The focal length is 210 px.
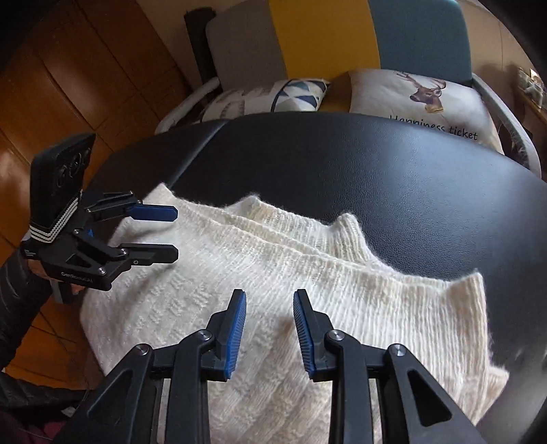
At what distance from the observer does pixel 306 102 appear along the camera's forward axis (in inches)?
22.21

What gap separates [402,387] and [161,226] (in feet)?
0.889

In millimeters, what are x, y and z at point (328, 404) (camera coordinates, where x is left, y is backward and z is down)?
(-40, -105, 112)

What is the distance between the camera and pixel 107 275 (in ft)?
0.394

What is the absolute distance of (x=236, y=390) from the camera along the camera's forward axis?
0.125 meters

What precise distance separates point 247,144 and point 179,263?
230 mm

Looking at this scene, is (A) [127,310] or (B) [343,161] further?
(B) [343,161]

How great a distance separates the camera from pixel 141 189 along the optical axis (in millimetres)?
388

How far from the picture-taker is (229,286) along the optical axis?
16.8 cm

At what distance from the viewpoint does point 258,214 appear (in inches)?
7.99

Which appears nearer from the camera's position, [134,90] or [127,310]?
[127,310]

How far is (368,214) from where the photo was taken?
19.4 cm

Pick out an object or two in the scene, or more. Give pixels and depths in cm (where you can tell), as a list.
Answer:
- dark sleeve [17,301]
- blue-triangle cushion [294,96]: 56.5 cm

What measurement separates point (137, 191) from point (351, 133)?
432mm

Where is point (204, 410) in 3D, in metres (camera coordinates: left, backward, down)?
(0.018, -0.043, 0.049)

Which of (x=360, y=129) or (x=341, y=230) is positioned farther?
(x=360, y=129)

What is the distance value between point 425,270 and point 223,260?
0.184 metres

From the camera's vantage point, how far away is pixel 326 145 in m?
0.265
